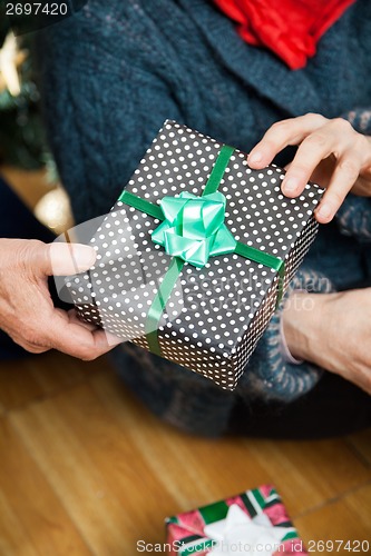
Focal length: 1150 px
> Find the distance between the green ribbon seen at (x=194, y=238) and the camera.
109.5cm
